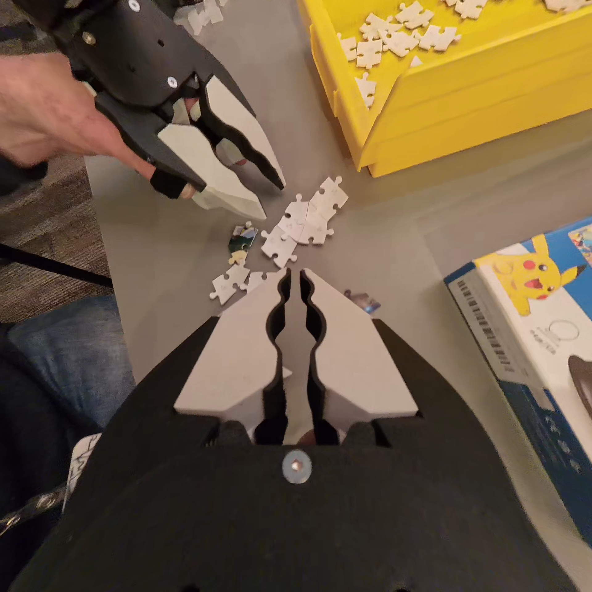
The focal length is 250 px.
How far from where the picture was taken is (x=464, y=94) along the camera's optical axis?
0.156 meters

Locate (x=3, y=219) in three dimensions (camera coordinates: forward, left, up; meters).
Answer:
(1.214, 1.429, 0.374)

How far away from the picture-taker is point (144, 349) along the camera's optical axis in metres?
0.230

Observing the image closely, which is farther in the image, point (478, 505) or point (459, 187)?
point (459, 187)

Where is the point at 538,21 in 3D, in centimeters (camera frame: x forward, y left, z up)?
(23.3, -22.7, 25.7)

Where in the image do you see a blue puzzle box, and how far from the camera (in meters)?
[528, 336], 0.144 meters

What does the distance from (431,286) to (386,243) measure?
5.2 centimetres

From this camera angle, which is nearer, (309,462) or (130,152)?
(309,462)

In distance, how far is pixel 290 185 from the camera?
243 mm

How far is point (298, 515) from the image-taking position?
4.3 cm

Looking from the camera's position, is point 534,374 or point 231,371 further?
point 534,374

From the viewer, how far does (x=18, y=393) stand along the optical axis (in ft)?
0.734

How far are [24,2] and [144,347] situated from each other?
0.226 meters

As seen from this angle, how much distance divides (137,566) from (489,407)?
222mm

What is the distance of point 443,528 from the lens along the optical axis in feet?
0.138

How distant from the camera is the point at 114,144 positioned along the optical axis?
17.4 cm

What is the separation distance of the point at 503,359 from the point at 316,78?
0.314 metres

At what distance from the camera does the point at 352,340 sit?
0.085 meters
